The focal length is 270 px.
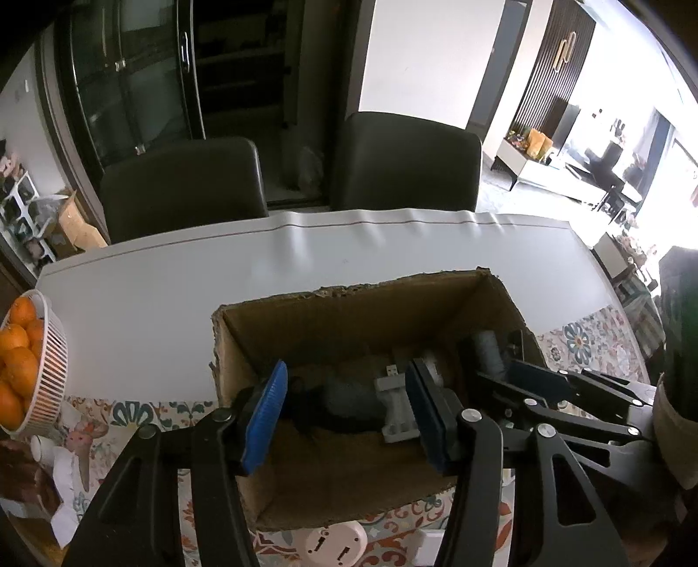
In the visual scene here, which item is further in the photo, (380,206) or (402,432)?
(380,206)

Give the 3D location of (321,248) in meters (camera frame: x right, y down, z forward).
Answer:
(-0.037, -0.074, 0.404)

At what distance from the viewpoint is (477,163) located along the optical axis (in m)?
0.580

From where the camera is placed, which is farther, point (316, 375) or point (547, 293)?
point (547, 293)

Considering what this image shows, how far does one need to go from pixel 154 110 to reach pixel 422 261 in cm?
135.4

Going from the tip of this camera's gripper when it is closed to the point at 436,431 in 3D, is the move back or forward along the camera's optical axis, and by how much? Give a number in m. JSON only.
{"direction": "back", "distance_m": 0.058}

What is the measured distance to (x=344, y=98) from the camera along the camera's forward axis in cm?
95.3

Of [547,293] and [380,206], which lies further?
[380,206]

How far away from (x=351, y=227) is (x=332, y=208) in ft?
0.859

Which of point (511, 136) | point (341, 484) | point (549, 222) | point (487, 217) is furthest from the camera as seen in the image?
point (511, 136)

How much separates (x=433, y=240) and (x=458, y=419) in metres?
0.410

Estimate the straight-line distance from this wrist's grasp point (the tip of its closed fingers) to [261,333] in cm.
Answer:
9.2

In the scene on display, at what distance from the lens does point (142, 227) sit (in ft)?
1.327

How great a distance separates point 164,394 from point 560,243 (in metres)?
0.850

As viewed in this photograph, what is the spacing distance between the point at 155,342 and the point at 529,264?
661 mm

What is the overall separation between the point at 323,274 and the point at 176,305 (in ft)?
0.718

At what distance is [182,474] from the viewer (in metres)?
0.212

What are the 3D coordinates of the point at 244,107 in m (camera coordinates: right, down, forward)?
(-1.051, -1.952, 2.125)

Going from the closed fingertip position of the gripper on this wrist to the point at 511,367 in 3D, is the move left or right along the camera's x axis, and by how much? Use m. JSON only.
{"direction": "right", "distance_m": 0.110}

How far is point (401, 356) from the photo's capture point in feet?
1.005

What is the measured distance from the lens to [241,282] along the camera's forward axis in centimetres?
35.7

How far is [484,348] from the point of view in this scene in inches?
5.84

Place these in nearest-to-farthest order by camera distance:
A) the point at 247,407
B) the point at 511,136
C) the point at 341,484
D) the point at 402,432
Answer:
the point at 247,407
the point at 341,484
the point at 402,432
the point at 511,136

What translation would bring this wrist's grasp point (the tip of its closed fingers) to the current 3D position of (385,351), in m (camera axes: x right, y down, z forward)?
(0.046, 0.029, 0.174)

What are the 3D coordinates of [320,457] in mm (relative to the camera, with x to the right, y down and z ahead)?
(-26, 168, 243)

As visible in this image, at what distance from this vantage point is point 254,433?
0.069 m

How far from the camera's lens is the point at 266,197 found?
1.489 m
